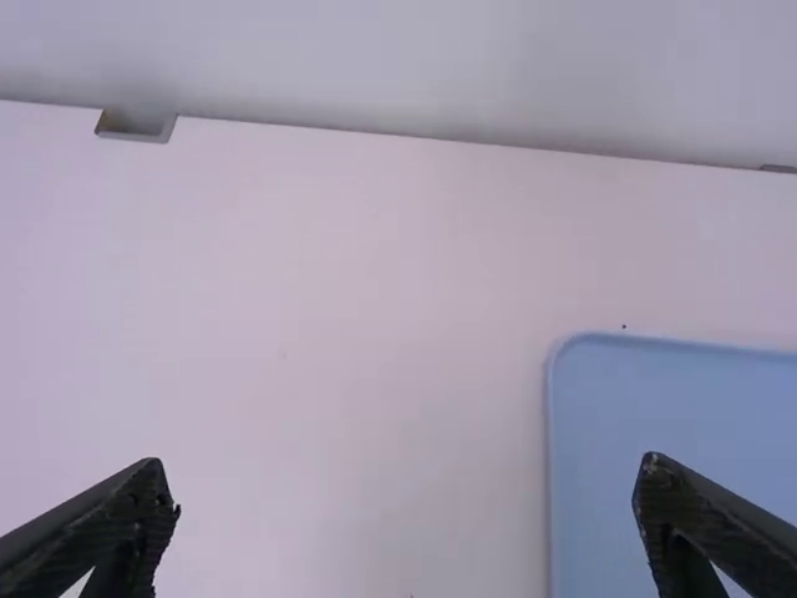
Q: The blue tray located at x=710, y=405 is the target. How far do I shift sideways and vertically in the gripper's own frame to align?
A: 0.216 m to the right; 0.139 m down
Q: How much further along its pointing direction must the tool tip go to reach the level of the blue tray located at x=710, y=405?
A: About 0.206 m
